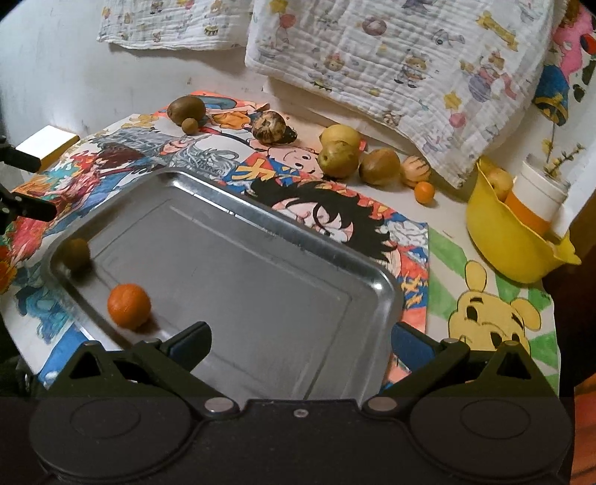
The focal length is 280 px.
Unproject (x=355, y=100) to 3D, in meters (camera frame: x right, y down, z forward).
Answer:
(0.088, -0.253, 0.394)

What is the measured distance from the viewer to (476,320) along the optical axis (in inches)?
10.59

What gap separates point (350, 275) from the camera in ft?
0.874

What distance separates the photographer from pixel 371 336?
22.1 centimetres

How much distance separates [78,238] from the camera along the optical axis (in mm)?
191

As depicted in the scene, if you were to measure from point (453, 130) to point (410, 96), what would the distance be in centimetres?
8.6

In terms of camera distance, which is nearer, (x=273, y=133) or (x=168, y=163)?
(x=168, y=163)

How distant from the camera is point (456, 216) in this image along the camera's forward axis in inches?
15.85

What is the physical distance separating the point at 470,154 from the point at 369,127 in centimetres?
17.5

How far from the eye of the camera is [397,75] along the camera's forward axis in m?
0.343

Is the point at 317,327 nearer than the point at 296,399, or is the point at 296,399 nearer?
the point at 296,399

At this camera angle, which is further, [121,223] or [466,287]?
[466,287]

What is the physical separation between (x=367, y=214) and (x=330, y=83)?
0.234 meters

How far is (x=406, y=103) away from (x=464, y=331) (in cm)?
33.6

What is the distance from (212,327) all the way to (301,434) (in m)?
0.169

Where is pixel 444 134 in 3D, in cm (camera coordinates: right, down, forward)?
(21.4, -18.4, 34.9)

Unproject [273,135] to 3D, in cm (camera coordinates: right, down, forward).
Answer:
(-4.1, -18.0, 38.6)

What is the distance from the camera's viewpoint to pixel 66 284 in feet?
0.578

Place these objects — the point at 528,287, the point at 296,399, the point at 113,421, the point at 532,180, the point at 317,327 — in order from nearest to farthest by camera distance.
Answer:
the point at 113,421
the point at 296,399
the point at 317,327
the point at 532,180
the point at 528,287

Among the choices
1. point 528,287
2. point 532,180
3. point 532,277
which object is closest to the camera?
point 532,180

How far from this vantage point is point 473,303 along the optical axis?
28.5 centimetres

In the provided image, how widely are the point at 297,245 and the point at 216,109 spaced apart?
355 millimetres

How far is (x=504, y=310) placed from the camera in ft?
0.947
